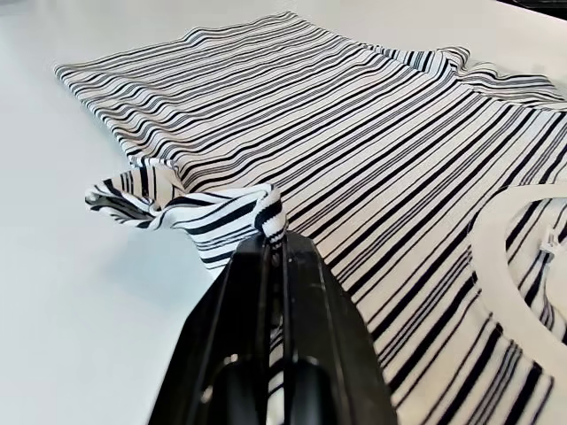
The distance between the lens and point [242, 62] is 12.2 inches.
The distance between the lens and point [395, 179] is 7.5 inches.
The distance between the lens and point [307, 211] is 6.7 inches.
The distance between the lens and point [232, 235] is 3.9 inches.
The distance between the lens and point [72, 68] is 11.2 inches.
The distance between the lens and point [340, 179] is 7.5 inches.
